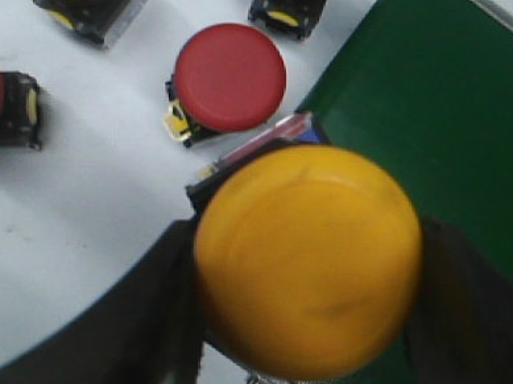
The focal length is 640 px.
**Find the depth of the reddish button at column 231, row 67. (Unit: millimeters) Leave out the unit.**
219

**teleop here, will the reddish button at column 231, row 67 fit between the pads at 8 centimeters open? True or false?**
True

